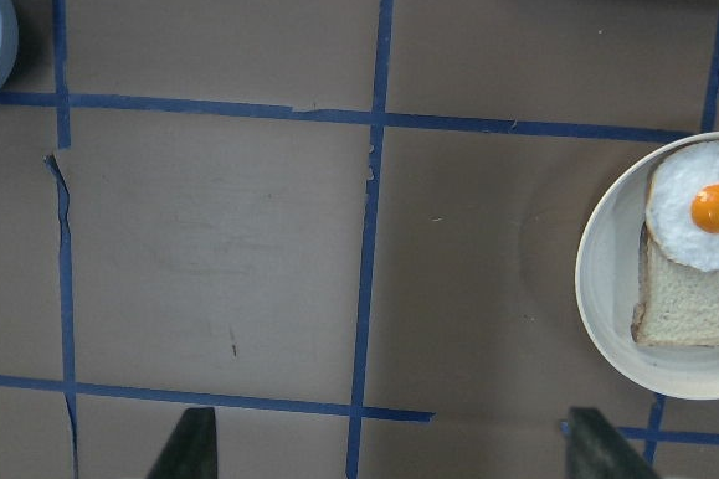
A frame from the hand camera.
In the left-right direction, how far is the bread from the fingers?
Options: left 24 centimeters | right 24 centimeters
right 24 centimeters

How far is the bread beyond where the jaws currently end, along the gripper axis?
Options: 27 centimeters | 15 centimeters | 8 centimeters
27 centimeters

